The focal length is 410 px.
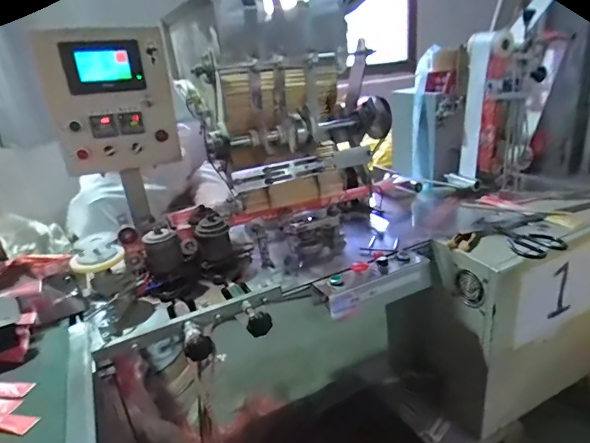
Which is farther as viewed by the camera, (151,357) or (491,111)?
(151,357)

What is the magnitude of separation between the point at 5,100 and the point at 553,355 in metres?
2.120

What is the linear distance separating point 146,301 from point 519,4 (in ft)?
4.009

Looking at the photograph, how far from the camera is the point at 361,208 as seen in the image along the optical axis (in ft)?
3.837

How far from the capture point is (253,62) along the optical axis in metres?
0.862

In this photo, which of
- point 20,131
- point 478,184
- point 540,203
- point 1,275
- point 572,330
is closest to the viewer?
point 1,275

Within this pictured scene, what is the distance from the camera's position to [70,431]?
0.550 m

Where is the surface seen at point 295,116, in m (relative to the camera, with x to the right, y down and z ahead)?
(0.002, -0.232, 0.904)

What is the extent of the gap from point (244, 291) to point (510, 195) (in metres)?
0.797

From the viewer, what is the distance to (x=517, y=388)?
97.1cm

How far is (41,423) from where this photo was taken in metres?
0.568

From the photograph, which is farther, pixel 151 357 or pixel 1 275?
pixel 151 357

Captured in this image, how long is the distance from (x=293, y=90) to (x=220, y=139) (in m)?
0.255

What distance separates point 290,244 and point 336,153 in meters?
0.252

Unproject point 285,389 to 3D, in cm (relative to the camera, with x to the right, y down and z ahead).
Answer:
(-2.9, 51.1, 122.9)

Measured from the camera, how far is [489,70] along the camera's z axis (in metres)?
1.130

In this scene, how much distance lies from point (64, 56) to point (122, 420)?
71.2 centimetres

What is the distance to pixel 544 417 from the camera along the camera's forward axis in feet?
3.322

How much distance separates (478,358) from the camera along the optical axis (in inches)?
36.90

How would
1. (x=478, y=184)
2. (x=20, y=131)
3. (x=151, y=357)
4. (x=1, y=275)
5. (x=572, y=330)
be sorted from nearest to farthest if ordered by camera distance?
(x=1, y=275) → (x=572, y=330) → (x=478, y=184) → (x=151, y=357) → (x=20, y=131)

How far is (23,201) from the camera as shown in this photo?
180.3cm

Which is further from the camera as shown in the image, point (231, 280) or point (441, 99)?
point (441, 99)

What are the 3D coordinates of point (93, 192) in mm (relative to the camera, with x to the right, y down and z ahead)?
(-794, -112, 1635)
